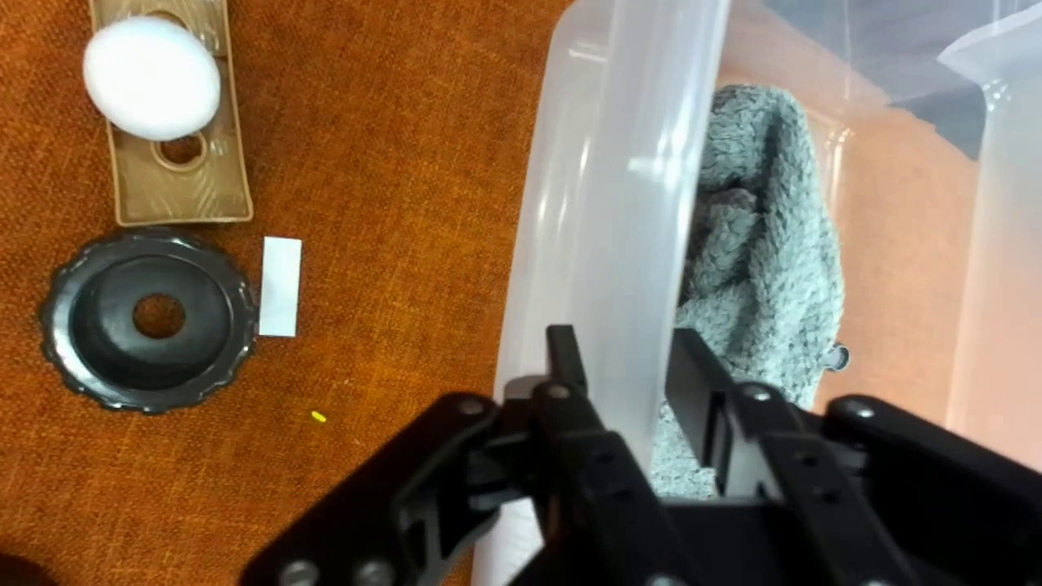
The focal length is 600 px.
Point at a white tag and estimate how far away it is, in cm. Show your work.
Position in the image: (280, 275)
Edges: (276, 335), (283, 239)
Size in pixels = √((283 - 276)² + (335 - 239)²) = 96 px
Physical size ≈ 3.7 cm
Distance from the camera = focal length · physical size / size in pixels = 600 · 3.7 / 96 = 23.1 cm
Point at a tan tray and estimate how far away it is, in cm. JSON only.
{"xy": [179, 177], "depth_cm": 20.7}
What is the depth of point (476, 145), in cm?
26.1
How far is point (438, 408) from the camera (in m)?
0.12
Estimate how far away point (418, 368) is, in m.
0.26
